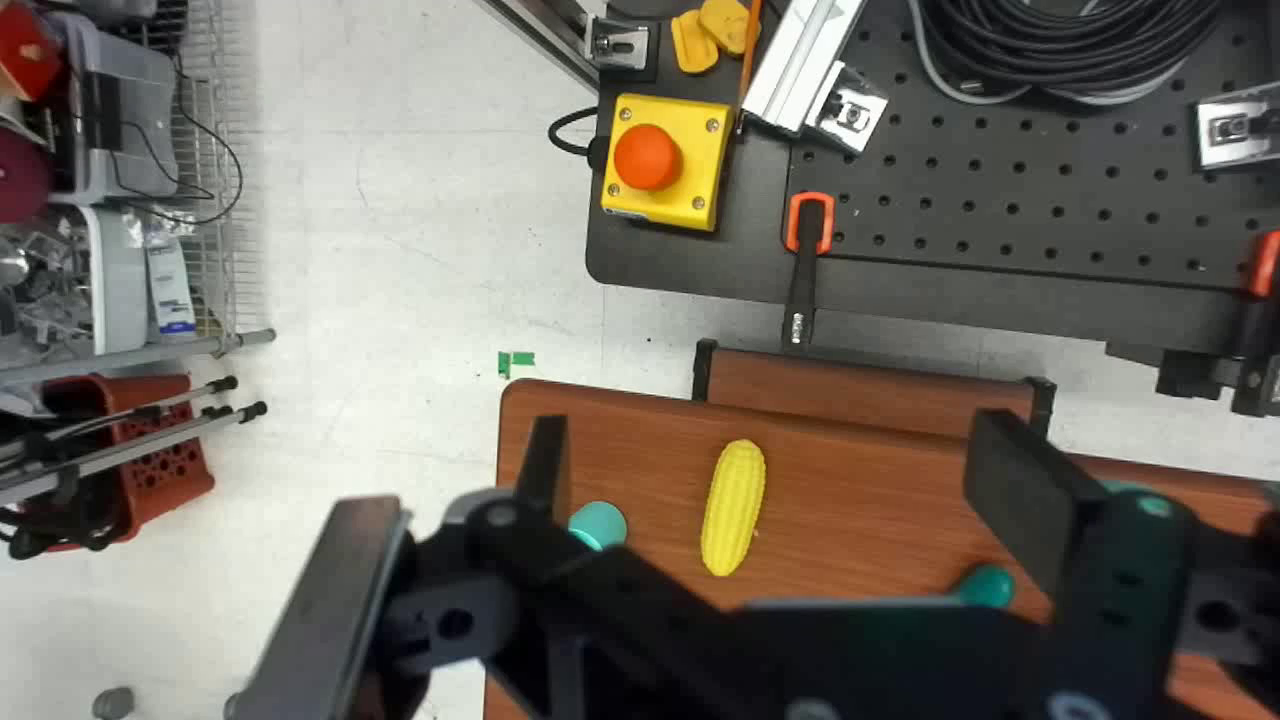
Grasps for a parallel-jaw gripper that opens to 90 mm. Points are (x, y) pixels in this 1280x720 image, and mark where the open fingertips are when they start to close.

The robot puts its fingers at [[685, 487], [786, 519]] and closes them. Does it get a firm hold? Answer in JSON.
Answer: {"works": true}

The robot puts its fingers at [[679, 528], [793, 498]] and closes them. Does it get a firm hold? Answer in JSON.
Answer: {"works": true}

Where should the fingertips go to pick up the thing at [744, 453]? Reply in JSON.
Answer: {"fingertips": [[695, 494], [775, 516]]}

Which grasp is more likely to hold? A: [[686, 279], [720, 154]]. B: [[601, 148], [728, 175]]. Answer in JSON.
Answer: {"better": "B", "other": "finger_hits_object"}

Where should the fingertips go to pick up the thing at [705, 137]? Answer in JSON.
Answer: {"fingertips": [[600, 152], [729, 171]]}

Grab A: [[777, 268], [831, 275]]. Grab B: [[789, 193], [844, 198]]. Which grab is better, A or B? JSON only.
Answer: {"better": "A", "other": "off_balance"}

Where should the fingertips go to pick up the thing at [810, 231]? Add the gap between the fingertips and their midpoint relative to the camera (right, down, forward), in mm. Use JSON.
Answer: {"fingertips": [[777, 267], [831, 272]], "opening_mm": 37, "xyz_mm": [113, -65, 511]}

